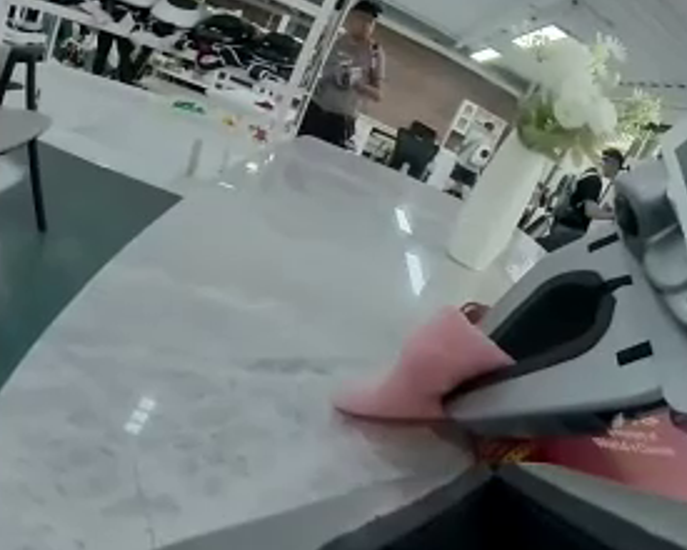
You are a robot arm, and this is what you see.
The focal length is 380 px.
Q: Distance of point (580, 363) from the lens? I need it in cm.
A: The distance from the camera to point (580, 363) comes out to 11.6 centimeters.
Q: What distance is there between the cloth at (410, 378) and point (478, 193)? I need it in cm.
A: Between the cloth at (410, 378) and point (478, 193), the distance is 35.8 centimeters.
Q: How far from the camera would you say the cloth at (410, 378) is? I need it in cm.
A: The scene depth at the cloth at (410, 378) is 16.4 centimeters.
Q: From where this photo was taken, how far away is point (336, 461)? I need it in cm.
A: The z-distance from the camera to point (336, 461) is 17.0 centimeters.
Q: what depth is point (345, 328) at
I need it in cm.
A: In camera coordinates, point (345, 328) has a depth of 26.8 centimeters.
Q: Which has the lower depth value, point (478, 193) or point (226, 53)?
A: Looking at point (478, 193) and point (226, 53), what sits nearer the lens is point (478, 193).
